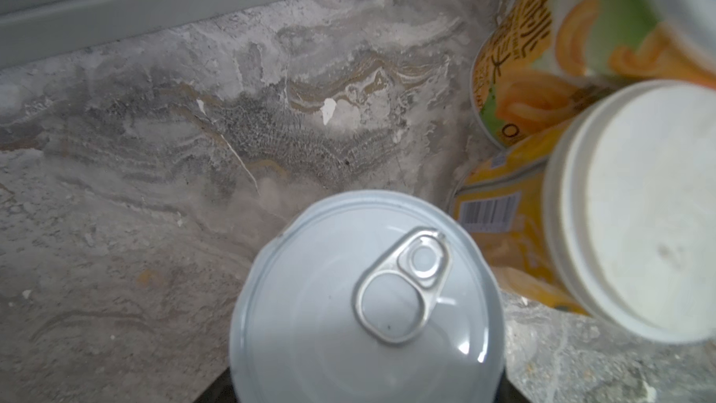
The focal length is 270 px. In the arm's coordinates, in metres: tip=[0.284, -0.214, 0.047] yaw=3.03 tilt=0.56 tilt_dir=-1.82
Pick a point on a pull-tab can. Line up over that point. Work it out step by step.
Pull-tab can: at (365, 323)
Spot straight below the gripper: (355, 372)
Error right in the picture ≈ 0.002 m
Error up in the picture ≈ 0.021 m
Picture right, in the arm's axes = (cos(yaw), sin(yaw)) = (cos(3.03), sin(3.03)) = (-0.994, 0.111)
Picture up, in the arm's axes = (-sin(yaw), cos(yaw)) = (-0.111, -0.994)
Move = error right × picture right + error up × picture up = 0.002 × (-0.994, 0.111) + 0.021 × (-0.111, -0.994) = (-0.004, -0.021) m
Target = tip + move = (0.284, -0.214) + (-0.004, -0.021) = (0.280, -0.235) m
Distance to move = √((-0.004)² + (-0.021)²) = 0.021 m
Lined up to begin with (within 0.02 m)? 0.021 ≥ 0.02, so no
